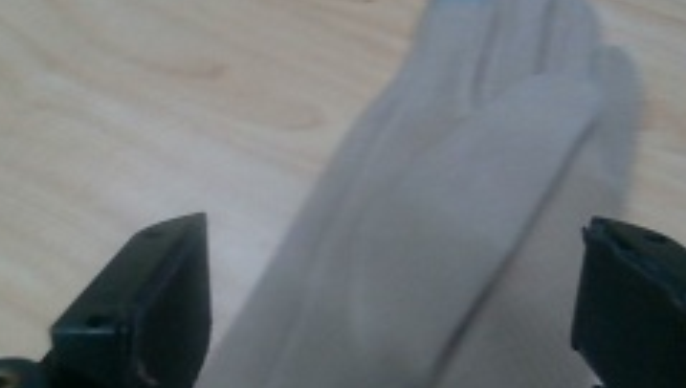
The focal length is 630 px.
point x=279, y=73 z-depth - 22 cm
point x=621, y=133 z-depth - 20 cm
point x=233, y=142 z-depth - 20 cm
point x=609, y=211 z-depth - 18 cm
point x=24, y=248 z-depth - 18 cm
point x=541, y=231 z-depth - 17 cm
